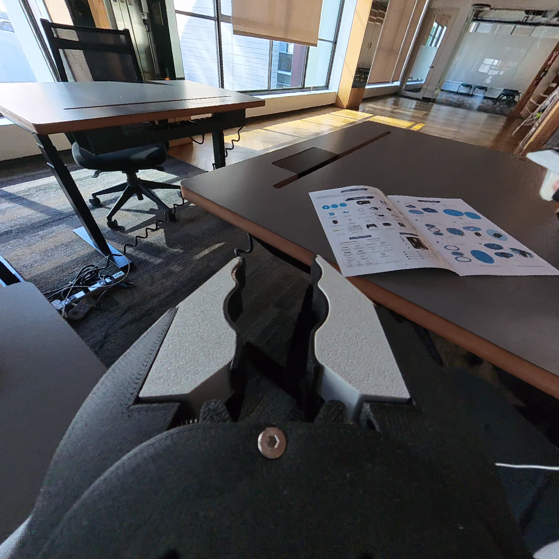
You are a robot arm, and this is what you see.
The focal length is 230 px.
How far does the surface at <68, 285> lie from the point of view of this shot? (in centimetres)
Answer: about 119.2 cm
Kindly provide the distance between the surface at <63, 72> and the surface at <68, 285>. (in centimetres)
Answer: about 131.0 cm
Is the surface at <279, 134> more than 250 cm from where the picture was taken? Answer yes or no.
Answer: yes
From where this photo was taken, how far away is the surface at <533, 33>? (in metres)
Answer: about 4.977 m
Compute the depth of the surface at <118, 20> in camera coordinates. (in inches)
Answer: about 80.5 in
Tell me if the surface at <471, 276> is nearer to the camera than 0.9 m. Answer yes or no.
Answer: yes
